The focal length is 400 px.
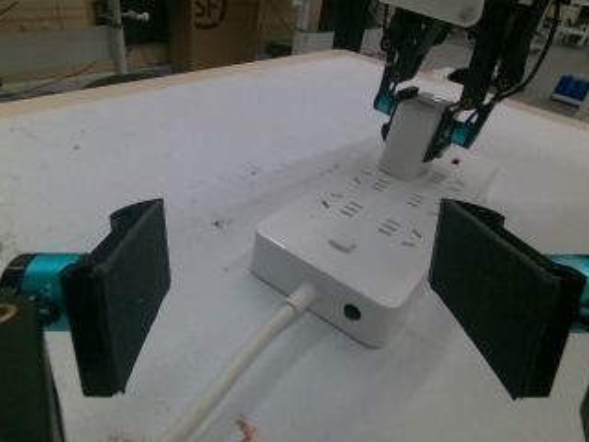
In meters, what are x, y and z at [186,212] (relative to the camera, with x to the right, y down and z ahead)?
(-0.074, -0.006, 0.270)

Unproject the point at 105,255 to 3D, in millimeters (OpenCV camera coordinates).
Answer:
(-36, 6, 73)

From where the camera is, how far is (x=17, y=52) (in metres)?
1.50

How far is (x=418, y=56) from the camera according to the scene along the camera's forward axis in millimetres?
285

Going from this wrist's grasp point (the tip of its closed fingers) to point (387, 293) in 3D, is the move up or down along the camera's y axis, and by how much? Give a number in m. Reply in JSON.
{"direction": "down", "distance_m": 0.027}

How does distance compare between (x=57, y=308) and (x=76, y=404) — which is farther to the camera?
(x=76, y=404)

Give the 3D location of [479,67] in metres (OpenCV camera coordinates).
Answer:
(0.113, -0.095, 0.254)

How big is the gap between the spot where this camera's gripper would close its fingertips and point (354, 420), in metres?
0.10

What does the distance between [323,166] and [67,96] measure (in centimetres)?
28.6

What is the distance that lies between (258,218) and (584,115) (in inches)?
116.35

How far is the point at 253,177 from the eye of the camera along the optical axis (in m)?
0.32

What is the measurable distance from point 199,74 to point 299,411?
49.3 cm

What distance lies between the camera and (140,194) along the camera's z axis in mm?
282

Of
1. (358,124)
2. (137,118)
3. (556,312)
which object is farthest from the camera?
(358,124)

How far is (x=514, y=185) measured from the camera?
37.6cm

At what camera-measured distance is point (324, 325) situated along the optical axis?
21.0cm

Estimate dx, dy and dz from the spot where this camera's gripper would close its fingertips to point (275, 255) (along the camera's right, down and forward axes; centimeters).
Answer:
(-1.2, 1.1, 10.0)

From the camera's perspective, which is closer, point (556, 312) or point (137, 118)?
point (556, 312)

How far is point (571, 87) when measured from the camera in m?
3.08

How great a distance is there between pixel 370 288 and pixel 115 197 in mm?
187

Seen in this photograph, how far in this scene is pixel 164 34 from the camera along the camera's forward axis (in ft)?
8.43

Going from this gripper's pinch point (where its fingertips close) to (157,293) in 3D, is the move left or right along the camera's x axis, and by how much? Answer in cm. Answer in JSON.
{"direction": "left", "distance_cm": 3.5}

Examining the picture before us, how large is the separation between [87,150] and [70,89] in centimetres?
215.2

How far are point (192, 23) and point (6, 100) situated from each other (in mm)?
1142

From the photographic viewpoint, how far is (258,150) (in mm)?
362

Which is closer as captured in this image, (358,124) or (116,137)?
(116,137)

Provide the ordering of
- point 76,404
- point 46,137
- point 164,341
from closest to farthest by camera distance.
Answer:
1. point 76,404
2. point 164,341
3. point 46,137
